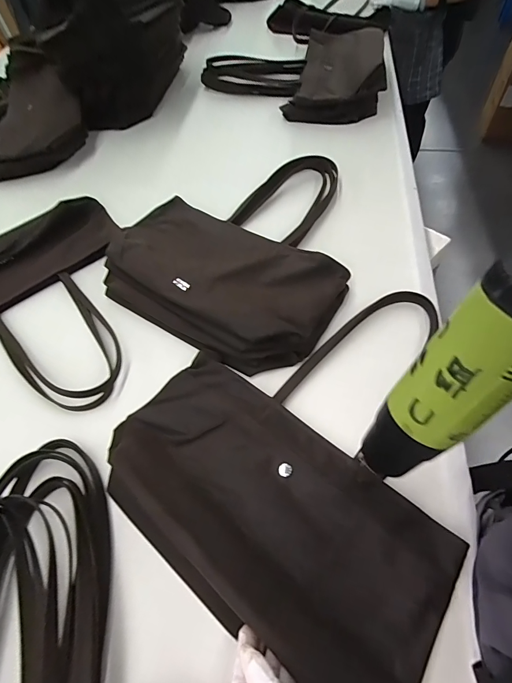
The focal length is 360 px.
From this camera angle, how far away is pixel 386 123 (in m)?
0.87

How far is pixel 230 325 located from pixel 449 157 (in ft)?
6.58

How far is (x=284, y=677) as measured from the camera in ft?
1.10

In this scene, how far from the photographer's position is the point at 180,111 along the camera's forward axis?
40.17 inches

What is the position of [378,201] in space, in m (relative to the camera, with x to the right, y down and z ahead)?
(0.249, -0.284, 0.741)

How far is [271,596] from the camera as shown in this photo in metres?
0.36

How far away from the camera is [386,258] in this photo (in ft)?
2.07

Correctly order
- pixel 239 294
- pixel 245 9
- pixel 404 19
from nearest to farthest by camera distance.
pixel 239 294 < pixel 404 19 < pixel 245 9

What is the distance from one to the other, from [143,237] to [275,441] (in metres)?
0.43

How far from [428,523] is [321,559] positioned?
0.12m

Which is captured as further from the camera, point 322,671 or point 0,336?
point 0,336

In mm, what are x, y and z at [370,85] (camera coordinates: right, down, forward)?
(268, -598, 851)

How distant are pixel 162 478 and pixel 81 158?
2.788 ft

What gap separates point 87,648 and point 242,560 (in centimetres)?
17.6

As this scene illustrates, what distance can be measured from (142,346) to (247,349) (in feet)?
0.60

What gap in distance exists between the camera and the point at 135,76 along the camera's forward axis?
2.739 ft

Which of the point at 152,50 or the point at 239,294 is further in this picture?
the point at 152,50

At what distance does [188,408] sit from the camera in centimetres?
49.6

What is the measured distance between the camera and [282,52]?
1.13m

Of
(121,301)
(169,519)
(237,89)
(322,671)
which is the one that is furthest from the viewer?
(237,89)

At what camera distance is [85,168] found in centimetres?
92.1

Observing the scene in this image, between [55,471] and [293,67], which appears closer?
[55,471]

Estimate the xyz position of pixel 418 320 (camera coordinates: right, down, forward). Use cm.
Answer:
(25.7, -3.3, 57.6)
